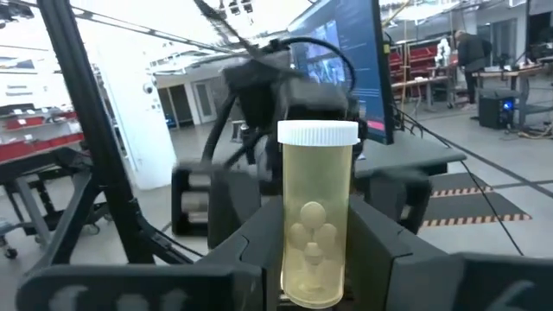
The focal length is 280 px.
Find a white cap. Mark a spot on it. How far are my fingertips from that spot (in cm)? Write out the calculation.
Where the fingertips would meet: pixel (308, 205), depth ≈ 10.9 cm
White cap: pixel (309, 133), depth ≈ 8.5 cm
Ahead = object depth − fingertip depth = 8.5 − 10.9 = -2.4 cm
Right of the fingertips ≈ -0.2 cm
Down from the fingertips ≈ -2.6 cm
Straight-line distance = √(ahead² + right² + down²) = √((-2.4)² + (-0.2)² + (-2.6)²) = 3.5 cm
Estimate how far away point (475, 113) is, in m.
5.005
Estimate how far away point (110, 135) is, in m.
0.409
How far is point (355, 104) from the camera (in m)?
0.211
